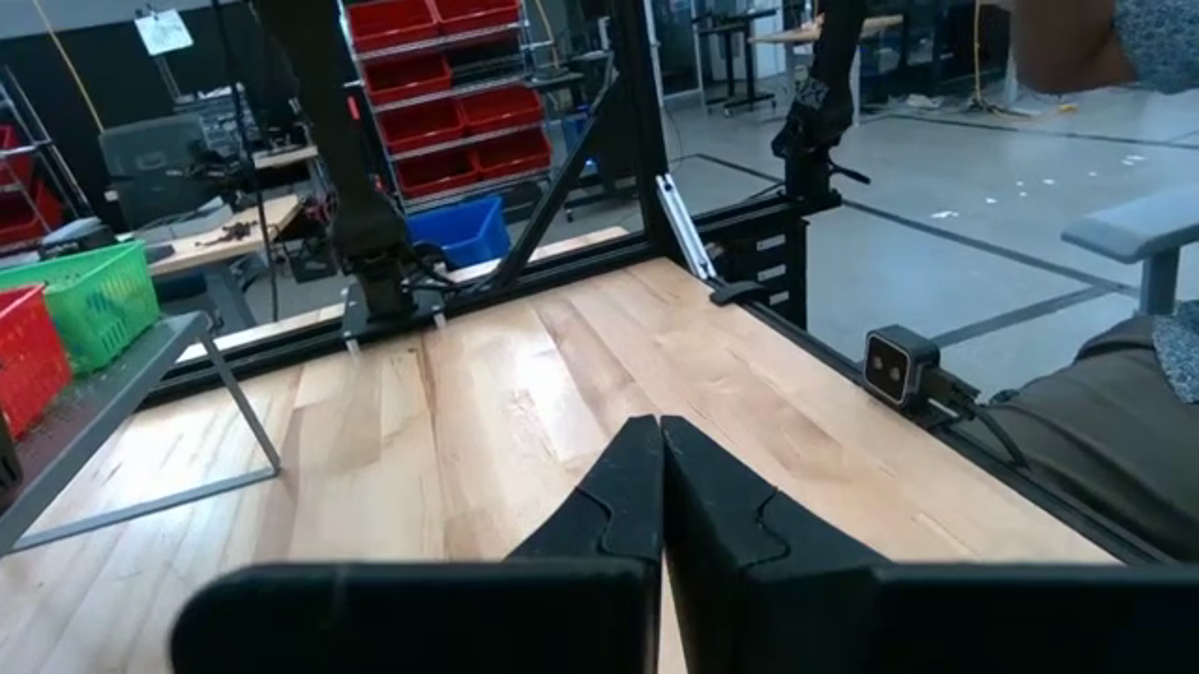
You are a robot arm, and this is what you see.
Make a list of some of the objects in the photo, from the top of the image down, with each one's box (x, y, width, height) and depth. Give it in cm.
metal storage rack: [343, 0, 210, 213], 357.4 cm
red plastic bin: [365, 54, 86, 51], 346.9 cm
red plastic bin: [459, 86, 84, 49], 364.9 cm
red plastic bin: [380, 99, 85, 55], 356.6 cm
red plastic bin: [472, 129, 81, 53], 373.7 cm
red plastic bin: [395, 150, 85, 48], 368.1 cm
blue plastic bin: [407, 197, 104, 73], 214.8 cm
green plastic basket: [0, 242, 159, 134], 38.5 cm
red plastic basket: [0, 286, 71, 152], 32.7 cm
gray metal stand: [0, 313, 281, 243], 33.4 cm
small black camera: [862, 326, 78, 84], 43.1 cm

